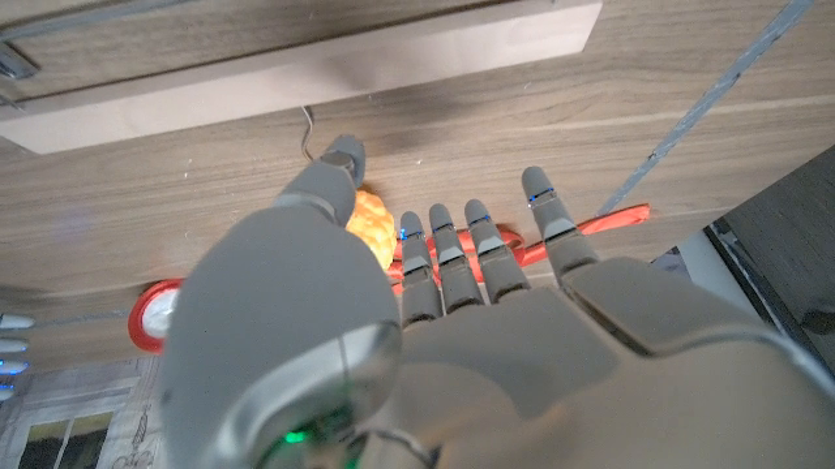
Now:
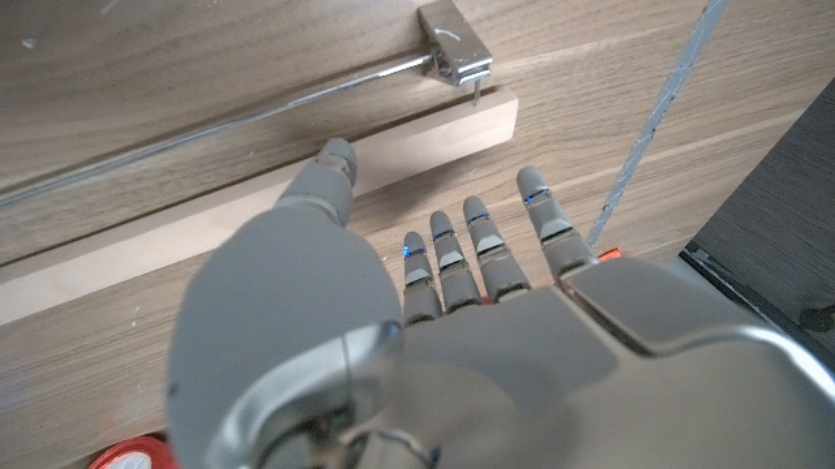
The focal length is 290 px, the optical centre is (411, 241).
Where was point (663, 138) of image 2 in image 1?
[745, 88]
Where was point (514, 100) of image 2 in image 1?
[598, 5]
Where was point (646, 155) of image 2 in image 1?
[718, 105]
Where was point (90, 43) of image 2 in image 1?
out of view
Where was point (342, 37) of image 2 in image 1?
out of view
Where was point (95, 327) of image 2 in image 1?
[154, 170]
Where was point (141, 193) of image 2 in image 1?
[202, 39]
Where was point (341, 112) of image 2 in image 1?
out of view
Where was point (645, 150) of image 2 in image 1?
[719, 98]
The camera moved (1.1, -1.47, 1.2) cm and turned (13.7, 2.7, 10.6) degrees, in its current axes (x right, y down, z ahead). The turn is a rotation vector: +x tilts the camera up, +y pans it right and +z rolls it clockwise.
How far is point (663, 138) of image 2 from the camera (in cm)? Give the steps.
In image 1: (745, 88)
Lens distortion: small, but non-square pixels can throw off triangulation
Depth ≈ 26.9 cm
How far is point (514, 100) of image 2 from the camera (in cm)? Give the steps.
In image 1: (598, 5)
Lens distortion: small, but non-square pixels can throw off triangulation
Depth ≈ 17.5 cm
